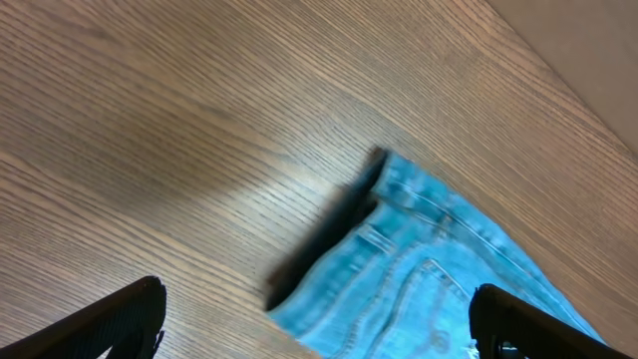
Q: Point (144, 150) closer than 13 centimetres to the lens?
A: no
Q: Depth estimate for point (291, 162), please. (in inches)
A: 12.5 inches
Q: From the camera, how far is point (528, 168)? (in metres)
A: 0.391 metres
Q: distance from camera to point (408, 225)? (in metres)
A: 0.345 metres
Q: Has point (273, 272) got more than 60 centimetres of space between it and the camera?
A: no
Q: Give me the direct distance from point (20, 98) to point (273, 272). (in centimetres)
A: 25.9 centimetres
